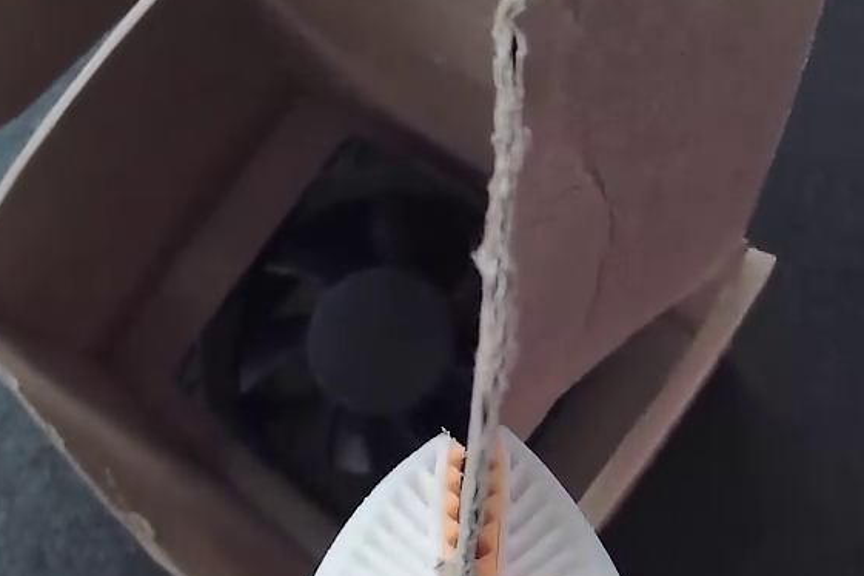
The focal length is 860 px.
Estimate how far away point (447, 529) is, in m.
0.126
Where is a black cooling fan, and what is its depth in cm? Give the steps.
Pixel: (368, 341)
Edges: (276, 464), (473, 190)
Apparent span = sqrt((473 - 276)**2 + (464 - 190)**2) = 337 px
Actual span ~ 10.4 cm
Depth = focal length * actual span / apparent span = 860 * 10.4 / 337 = 26.5 cm
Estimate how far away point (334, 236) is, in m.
0.258
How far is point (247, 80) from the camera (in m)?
0.259
